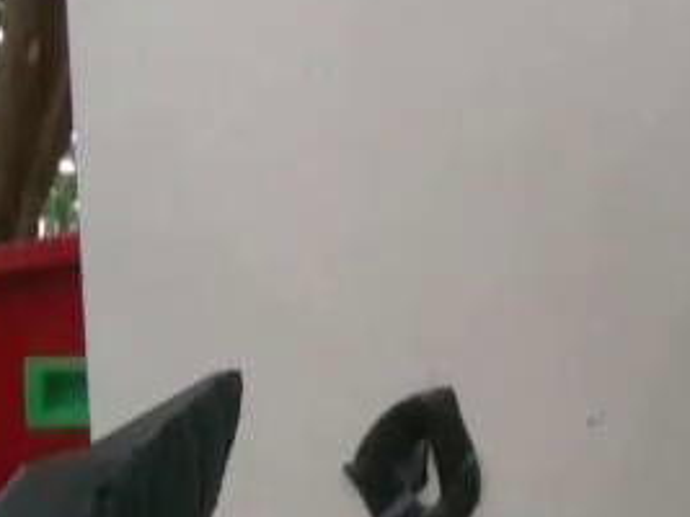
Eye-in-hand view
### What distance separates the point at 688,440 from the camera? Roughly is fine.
The depth is 0.40 m.

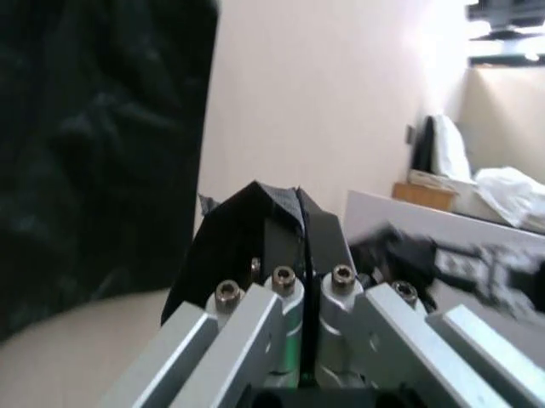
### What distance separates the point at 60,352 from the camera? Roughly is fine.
The depth is 0.37 m.

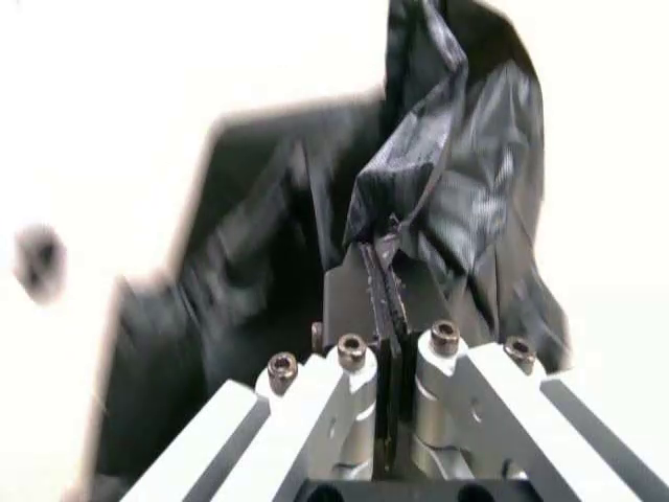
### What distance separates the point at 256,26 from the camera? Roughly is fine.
The depth is 0.39 m.

